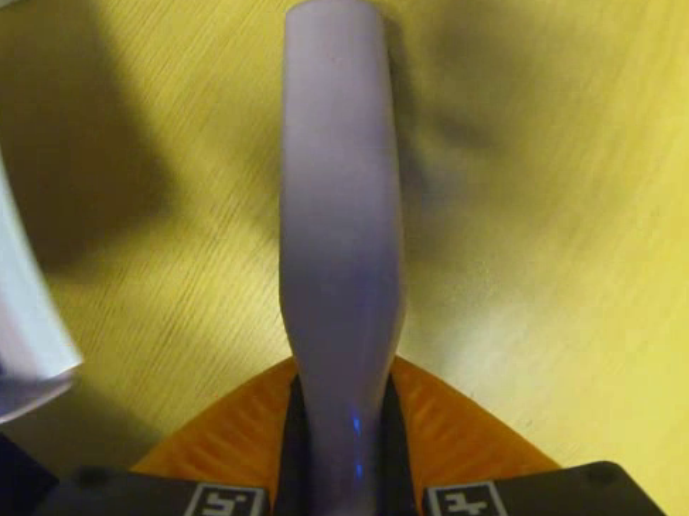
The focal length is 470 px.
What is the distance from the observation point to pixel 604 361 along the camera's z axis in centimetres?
19.3

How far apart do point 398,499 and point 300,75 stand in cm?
12.6

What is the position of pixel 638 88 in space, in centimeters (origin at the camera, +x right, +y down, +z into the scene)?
(13.5, -8.1, 15.9)

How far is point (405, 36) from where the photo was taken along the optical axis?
0.546 ft

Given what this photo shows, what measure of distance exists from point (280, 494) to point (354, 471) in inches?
1.25

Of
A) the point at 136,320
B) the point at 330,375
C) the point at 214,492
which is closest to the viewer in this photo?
the point at 214,492

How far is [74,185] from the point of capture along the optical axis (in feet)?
0.65

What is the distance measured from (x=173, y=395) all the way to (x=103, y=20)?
226mm

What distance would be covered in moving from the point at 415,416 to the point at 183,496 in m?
0.07

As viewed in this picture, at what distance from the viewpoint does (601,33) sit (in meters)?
0.15

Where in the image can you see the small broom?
(341, 195)

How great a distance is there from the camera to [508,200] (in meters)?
0.18

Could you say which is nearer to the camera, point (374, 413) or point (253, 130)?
point (374, 413)

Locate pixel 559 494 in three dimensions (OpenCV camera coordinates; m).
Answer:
(0.041, 0.054, 0.069)

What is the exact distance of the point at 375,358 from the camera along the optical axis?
11.3cm

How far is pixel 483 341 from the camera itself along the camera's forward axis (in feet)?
0.65

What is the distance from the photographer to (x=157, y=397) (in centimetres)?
22.4

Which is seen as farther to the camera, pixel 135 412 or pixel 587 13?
pixel 135 412
